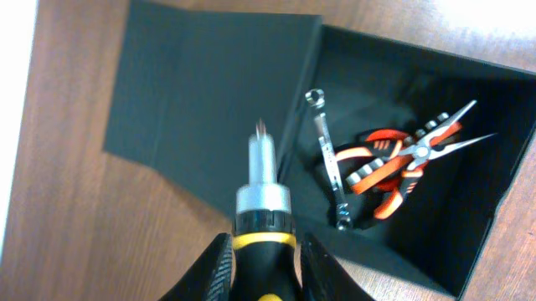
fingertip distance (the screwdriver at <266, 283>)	0.016 meters
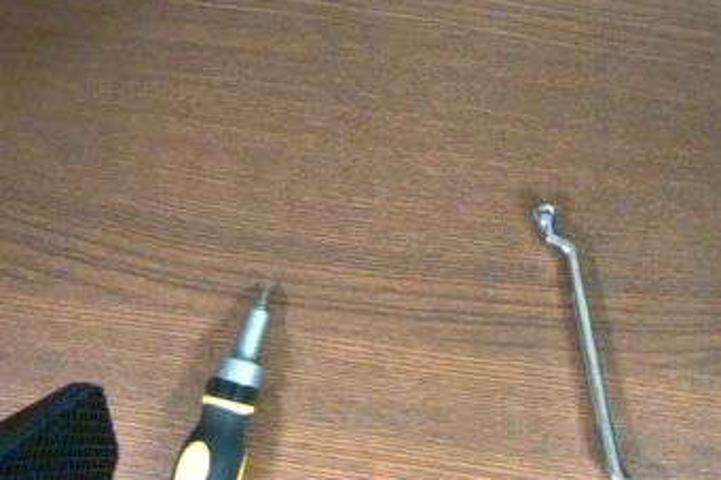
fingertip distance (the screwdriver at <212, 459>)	0.247 meters
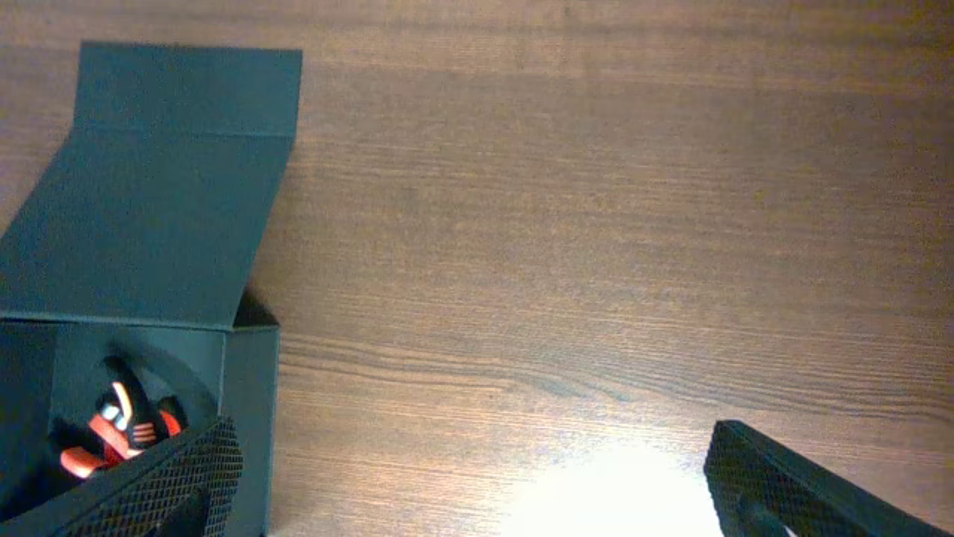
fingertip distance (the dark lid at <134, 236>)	0.386 meters
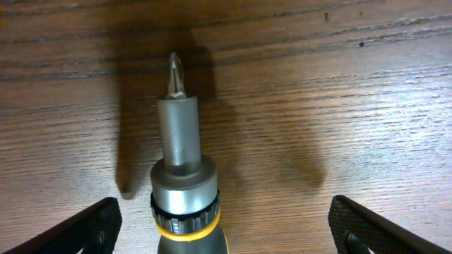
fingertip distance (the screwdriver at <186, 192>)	0.031 meters
